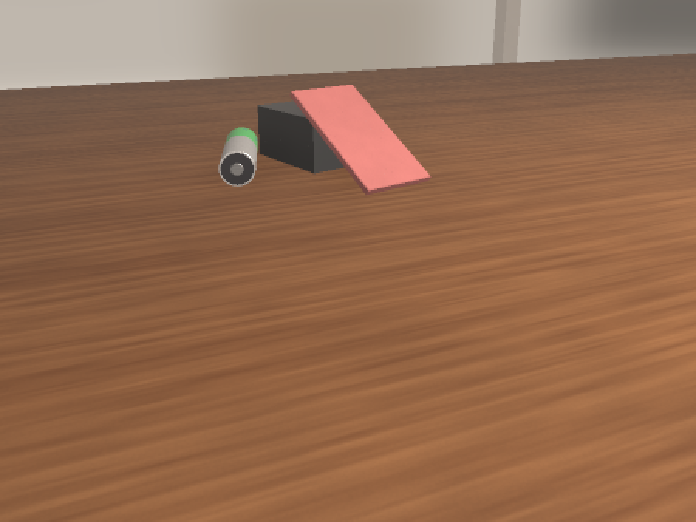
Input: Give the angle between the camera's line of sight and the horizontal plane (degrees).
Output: 23 degrees
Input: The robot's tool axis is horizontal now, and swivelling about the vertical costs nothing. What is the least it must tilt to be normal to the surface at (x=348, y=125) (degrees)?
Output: 59 degrees
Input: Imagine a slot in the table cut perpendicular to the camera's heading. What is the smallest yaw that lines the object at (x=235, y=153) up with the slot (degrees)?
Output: 84 degrees
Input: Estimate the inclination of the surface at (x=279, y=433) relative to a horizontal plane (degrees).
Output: 0 degrees
